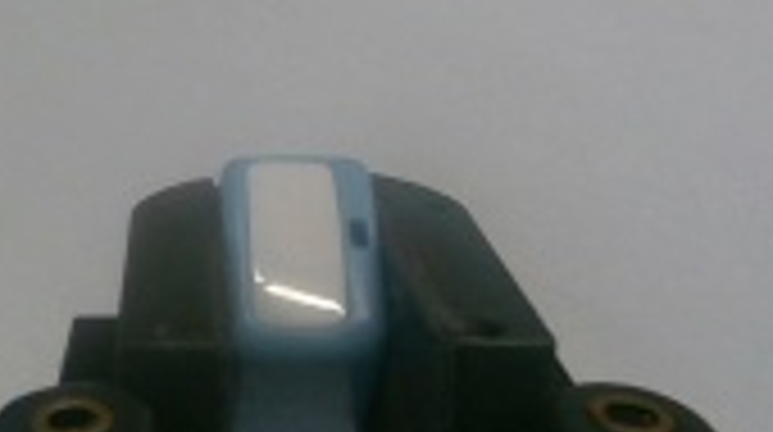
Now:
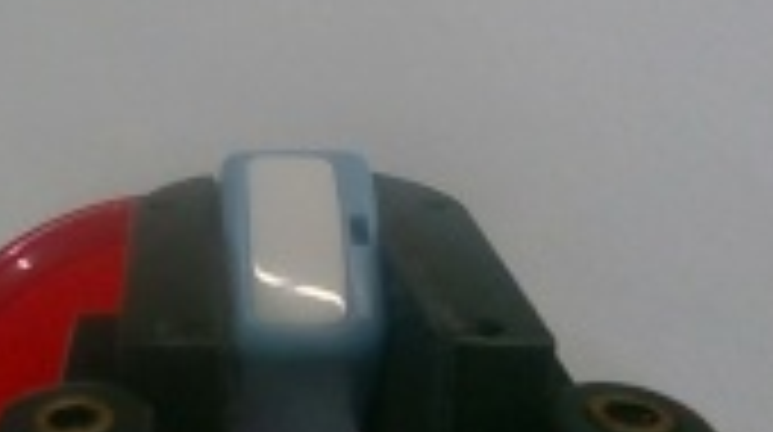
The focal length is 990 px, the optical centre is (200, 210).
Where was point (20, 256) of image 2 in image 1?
hidden
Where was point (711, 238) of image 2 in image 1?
out of view
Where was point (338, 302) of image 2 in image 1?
moved
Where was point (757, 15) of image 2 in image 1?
out of view
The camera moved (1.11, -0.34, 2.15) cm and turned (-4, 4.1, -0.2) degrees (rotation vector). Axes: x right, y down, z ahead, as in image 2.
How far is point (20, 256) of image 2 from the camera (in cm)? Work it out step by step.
Same point in image 1: hidden, so can't triangulate
Depth ~ 14.9 cm
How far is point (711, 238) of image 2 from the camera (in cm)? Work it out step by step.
Same point in image 1: out of view, so can't triangulate
Depth ~ 16.4 cm
